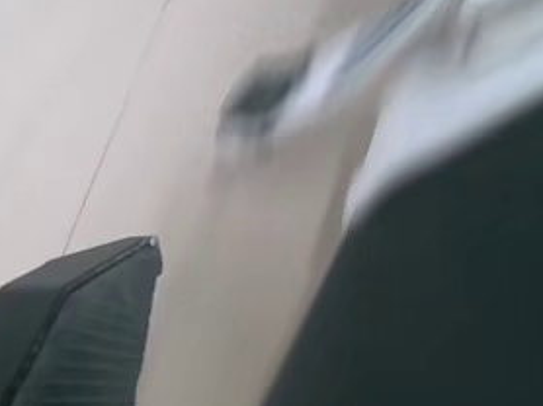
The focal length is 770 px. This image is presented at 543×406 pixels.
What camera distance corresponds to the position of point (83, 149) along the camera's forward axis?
0.724 ft

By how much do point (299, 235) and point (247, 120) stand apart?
4.5 centimetres

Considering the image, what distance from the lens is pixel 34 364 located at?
6.8cm

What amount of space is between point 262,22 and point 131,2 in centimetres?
6.3

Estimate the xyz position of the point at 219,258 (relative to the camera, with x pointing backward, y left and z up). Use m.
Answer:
(-0.169, 0.011, -0.012)

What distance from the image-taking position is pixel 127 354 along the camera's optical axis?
0.090m

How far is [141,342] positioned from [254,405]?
0.046m

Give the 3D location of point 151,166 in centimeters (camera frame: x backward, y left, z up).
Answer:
(-20.1, 3.0, 0.9)

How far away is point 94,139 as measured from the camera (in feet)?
0.726

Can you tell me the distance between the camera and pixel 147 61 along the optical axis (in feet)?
0.770

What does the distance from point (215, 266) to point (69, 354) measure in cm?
9.4

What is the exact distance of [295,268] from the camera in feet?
0.506

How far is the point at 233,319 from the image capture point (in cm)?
15.5

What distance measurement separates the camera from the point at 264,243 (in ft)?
0.539

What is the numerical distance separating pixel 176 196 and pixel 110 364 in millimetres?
106

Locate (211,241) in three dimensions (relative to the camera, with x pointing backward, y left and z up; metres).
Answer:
(-0.173, 0.013, -0.008)

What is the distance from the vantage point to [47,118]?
23.9cm
